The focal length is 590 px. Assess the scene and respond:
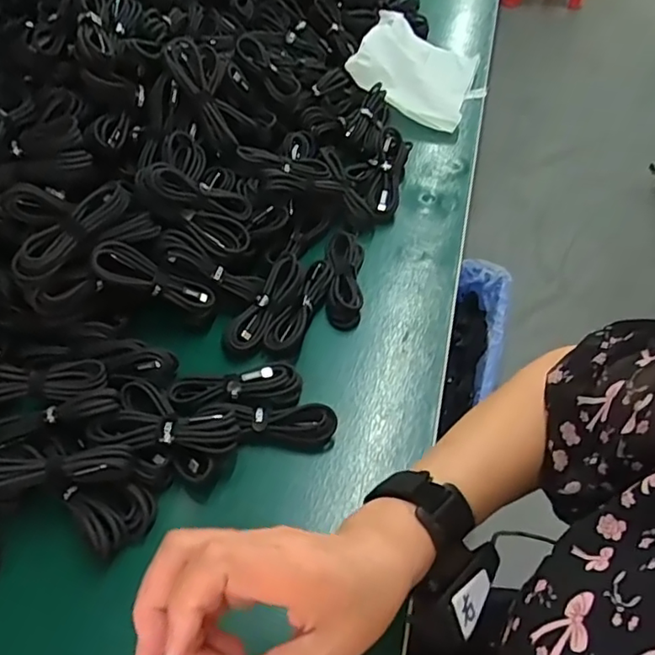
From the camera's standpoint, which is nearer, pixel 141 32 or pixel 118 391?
pixel 118 391

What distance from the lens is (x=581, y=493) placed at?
343 mm

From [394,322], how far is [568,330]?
4.453ft

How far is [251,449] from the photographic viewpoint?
0.482 meters

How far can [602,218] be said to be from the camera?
1.832 metres

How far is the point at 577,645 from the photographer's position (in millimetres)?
251

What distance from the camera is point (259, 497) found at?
456 millimetres

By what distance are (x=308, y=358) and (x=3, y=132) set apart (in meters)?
0.329

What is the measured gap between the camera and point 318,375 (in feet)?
1.716

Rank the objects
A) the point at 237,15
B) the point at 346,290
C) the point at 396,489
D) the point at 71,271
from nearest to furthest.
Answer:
the point at 396,489
the point at 71,271
the point at 346,290
the point at 237,15

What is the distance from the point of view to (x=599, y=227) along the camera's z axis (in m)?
1.816

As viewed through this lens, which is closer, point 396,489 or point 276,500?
point 396,489

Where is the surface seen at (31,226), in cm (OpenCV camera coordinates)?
(-25.2, -8.6, 49.7)

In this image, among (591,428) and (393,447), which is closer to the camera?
(591,428)

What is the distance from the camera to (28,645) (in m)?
0.431

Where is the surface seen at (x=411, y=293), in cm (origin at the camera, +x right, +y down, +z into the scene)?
(8.4, -3.4, 59.0)

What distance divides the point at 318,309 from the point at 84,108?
0.287 metres

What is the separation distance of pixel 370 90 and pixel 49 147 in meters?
0.424

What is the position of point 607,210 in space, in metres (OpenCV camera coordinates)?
(0.865, -0.362, 1.837)

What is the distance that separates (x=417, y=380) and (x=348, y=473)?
0.359 feet

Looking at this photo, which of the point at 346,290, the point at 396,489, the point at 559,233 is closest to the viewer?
the point at 396,489

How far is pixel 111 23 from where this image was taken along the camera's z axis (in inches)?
22.94

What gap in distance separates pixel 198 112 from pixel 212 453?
0.337m
